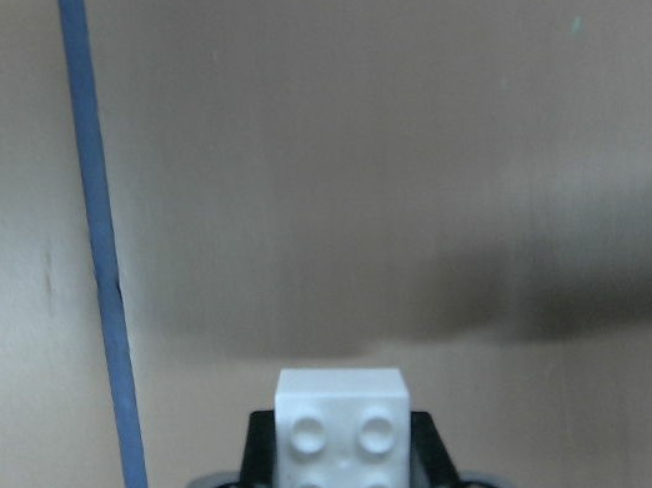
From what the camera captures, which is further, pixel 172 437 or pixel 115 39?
pixel 172 437

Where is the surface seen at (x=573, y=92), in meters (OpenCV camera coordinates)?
(0.086, -0.052, 0.203)

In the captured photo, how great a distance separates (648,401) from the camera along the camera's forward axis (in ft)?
0.71

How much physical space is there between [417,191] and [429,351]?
0.06 meters

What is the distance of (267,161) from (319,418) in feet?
0.33

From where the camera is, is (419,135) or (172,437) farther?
(172,437)

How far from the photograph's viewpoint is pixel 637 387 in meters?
0.22

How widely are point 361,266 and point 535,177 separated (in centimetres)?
6.9

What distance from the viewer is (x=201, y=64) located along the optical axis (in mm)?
211

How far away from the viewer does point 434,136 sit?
209 mm

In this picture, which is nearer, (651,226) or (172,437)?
(651,226)

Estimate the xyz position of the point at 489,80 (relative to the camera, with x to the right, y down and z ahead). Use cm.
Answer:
(5.7, -5.7, 20.5)

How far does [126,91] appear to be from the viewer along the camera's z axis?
214mm

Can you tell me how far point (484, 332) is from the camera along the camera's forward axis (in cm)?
21.7

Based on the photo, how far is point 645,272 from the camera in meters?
0.21

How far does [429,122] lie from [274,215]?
66 millimetres

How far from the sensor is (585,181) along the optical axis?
0.680ft

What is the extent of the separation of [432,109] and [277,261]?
79 millimetres

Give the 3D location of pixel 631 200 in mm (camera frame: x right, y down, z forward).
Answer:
(107, -15, 207)

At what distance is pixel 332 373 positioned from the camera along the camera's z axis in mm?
161

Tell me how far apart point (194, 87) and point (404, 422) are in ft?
0.46
